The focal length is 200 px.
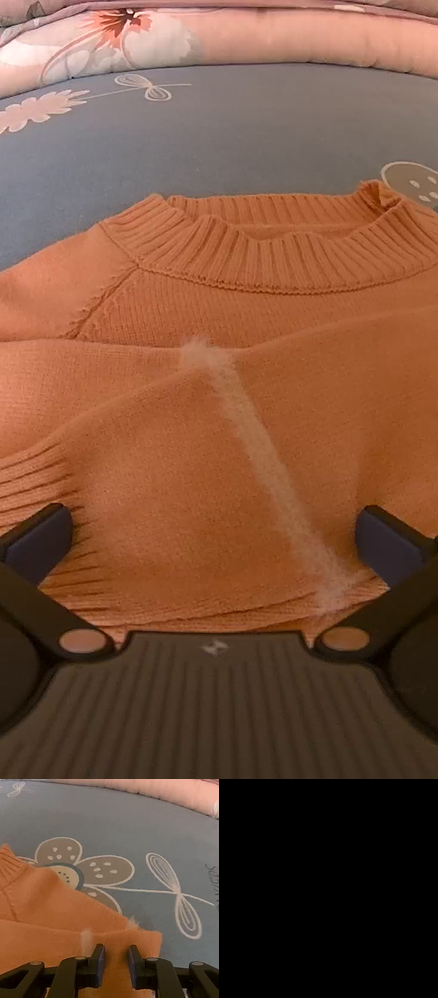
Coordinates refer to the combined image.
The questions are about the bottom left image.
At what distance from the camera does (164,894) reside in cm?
22.6

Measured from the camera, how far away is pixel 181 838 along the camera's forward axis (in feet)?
1.13

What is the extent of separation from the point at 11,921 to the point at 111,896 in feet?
0.34

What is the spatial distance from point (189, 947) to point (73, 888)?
0.430ft

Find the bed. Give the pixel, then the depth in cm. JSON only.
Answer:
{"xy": [178, 830], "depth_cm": 36.8}

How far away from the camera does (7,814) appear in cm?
32.9

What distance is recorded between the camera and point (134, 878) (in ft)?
0.79

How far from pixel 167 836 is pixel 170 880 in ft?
0.41

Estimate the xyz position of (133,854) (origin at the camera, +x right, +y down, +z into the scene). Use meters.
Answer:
(0.032, -0.048, 0.279)

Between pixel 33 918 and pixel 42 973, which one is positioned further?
pixel 33 918

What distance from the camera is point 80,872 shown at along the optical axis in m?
0.24

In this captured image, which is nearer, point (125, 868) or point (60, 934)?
point (60, 934)

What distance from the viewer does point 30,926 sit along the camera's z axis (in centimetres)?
15.4

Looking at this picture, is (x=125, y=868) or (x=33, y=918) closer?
(x=33, y=918)

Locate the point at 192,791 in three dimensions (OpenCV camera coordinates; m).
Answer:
(0.215, -0.259, 0.461)

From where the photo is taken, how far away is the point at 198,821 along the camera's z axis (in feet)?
1.42

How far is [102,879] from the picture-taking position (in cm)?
23.3

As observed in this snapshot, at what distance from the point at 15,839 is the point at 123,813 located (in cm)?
21.4
